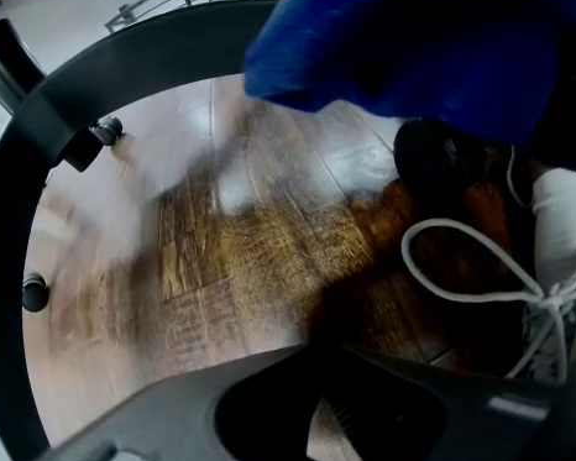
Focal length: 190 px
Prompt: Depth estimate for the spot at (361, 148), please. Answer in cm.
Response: 16.1cm.

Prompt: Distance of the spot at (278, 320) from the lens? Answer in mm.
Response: 110mm.

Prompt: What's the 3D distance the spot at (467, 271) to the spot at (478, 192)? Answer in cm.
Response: 8.1cm.

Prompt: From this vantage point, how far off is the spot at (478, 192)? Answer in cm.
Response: 11.3cm.

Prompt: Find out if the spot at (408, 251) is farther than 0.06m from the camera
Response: Yes.

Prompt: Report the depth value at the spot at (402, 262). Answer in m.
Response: 0.106m.

